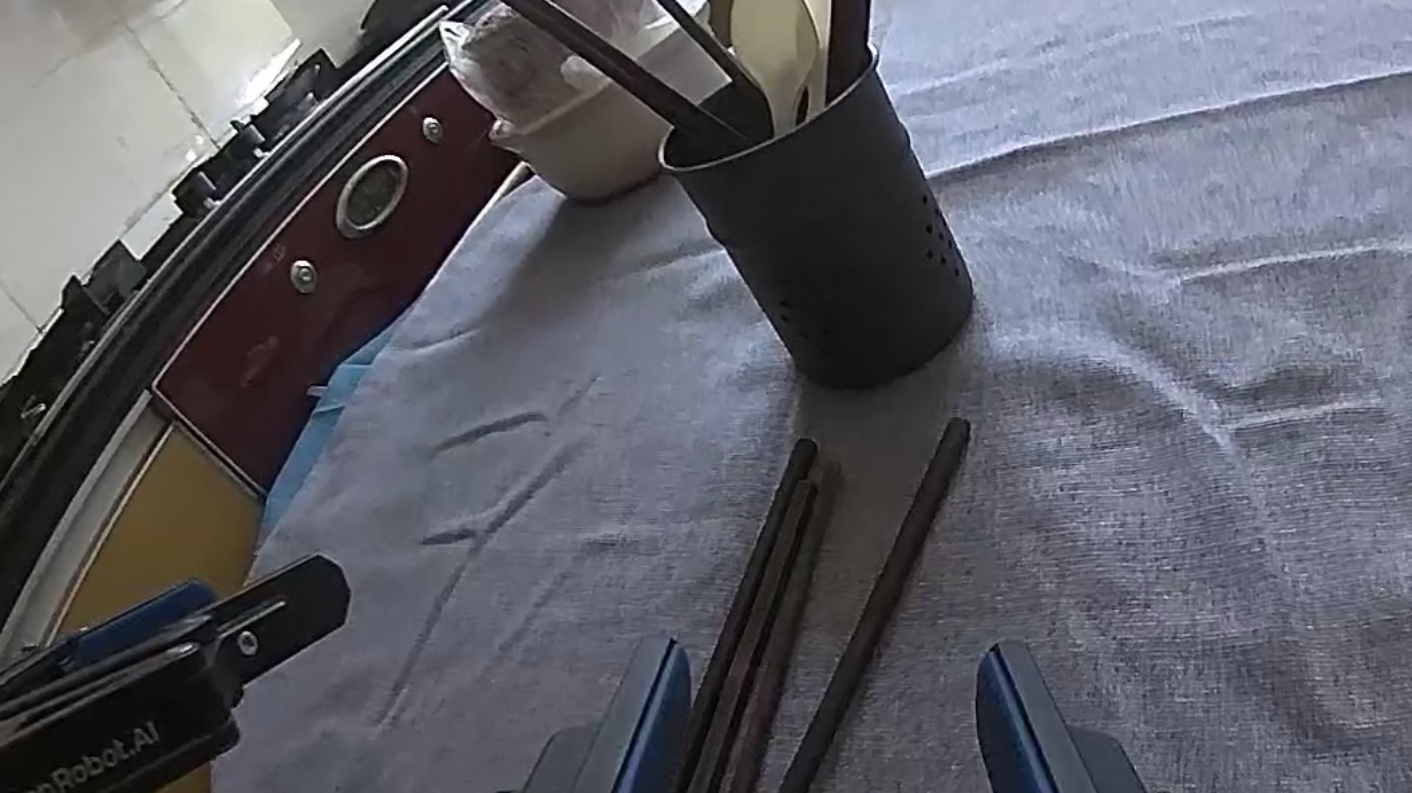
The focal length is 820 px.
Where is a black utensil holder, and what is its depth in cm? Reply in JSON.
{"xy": [827, 219], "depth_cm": 24.6}
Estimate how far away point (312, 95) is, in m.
0.840
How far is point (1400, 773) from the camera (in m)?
0.136
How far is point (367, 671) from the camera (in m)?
0.323
